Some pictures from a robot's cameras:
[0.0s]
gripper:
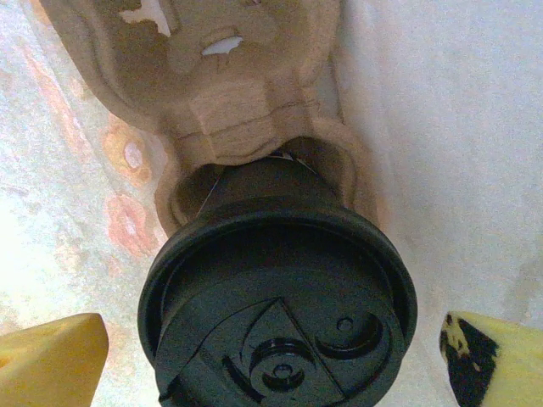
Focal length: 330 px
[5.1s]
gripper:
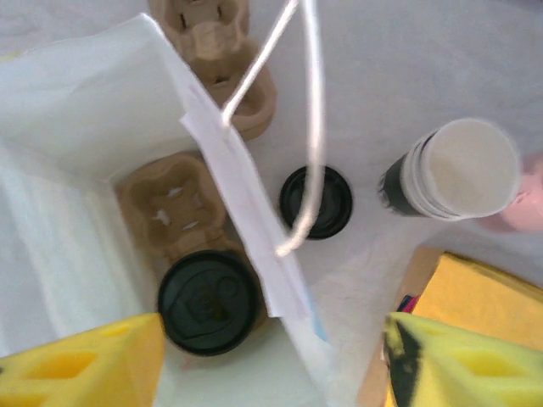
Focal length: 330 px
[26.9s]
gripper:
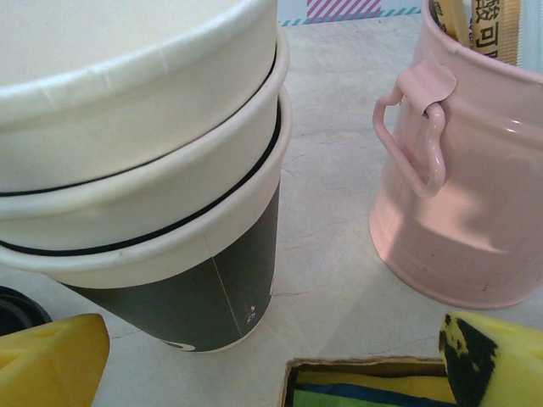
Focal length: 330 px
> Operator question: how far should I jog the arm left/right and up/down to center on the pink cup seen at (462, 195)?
Right 65 mm, then up 26 mm
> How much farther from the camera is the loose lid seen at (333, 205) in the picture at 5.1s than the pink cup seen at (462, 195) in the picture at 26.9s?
292 mm
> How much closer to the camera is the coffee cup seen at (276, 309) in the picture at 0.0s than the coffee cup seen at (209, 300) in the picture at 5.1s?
192 mm
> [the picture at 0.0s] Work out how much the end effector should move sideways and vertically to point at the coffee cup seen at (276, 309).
Right 1 mm, then up 10 mm
